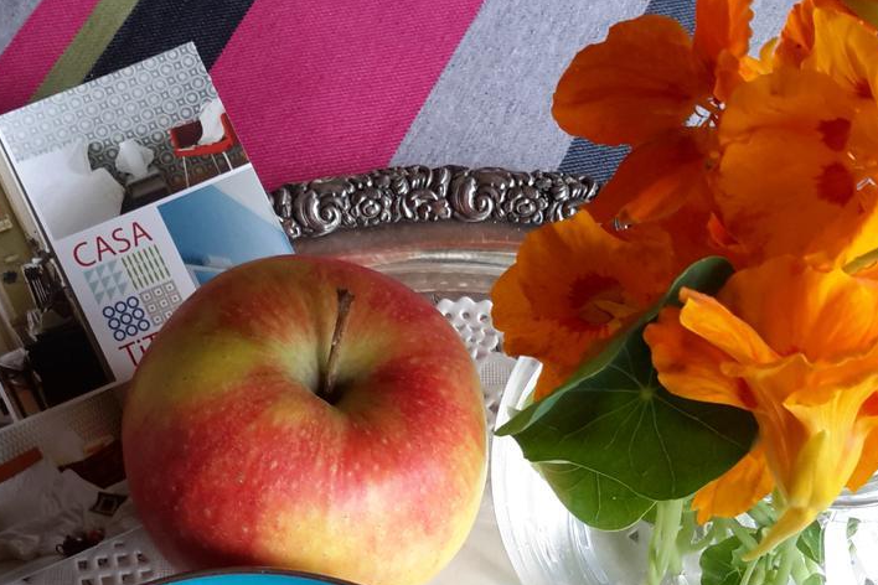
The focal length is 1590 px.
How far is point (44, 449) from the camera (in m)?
0.38
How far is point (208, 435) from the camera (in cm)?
31.6
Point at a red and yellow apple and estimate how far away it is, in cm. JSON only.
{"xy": [309, 428], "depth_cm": 31.4}
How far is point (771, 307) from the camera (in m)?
0.22
